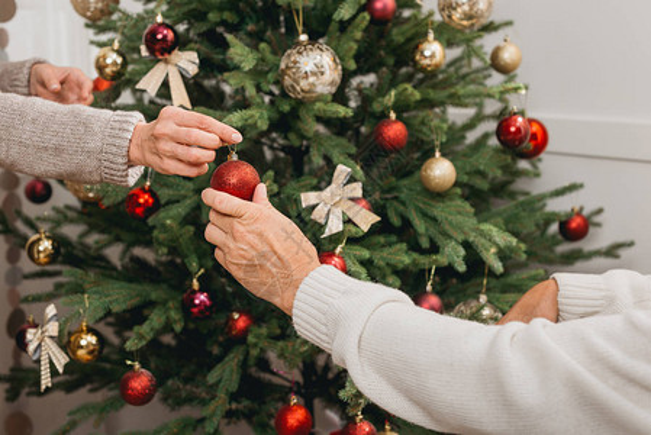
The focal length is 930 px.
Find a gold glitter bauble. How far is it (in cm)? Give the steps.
Position in the image: (309, 70)
Opposite edges: (280, 61), (339, 79)
Size in the image = √((339 − 280)² + (79 − 61)²) = 62 px
True size ≈ 9.5 cm
Distance = focal length × true size ÷ size in the image = 930 × 9.5 ÷ 62 = 142.5 cm
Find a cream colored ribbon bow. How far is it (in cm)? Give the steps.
Position in the image: (47, 345)
Opposite edges: (47, 386), (48, 305)
Size in the image = √((48 − 47)² + (386 − 305)²) = 81 px
True size ≈ 13.7 cm
Distance = focal length × true size ÷ size in the image = 930 × 13.7 ÷ 81 = 157.3 cm
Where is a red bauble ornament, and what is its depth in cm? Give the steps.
Position in the image: (235, 179)
Opposite edges: (215, 171), (257, 184)
Size in the image = √((257 − 215)² + (184 − 171)²) = 44 px
True size ≈ 5.3 cm
Distance = focal length × true size ÷ size in the image = 930 × 5.3 ÷ 44 = 112.0 cm
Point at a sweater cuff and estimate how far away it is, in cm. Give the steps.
Position in the image: (119, 150)
Opposite edges: (116, 183), (123, 112)
Size in the image = √((123 − 116)² + (183 − 112)²) = 71 px
True size ≈ 9.2 cm
Distance = focal length × true size ÷ size in the image = 930 × 9.2 ÷ 71 = 120.5 cm
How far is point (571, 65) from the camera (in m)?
1.899
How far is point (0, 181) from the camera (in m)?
2.086
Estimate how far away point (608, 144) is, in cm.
183.8
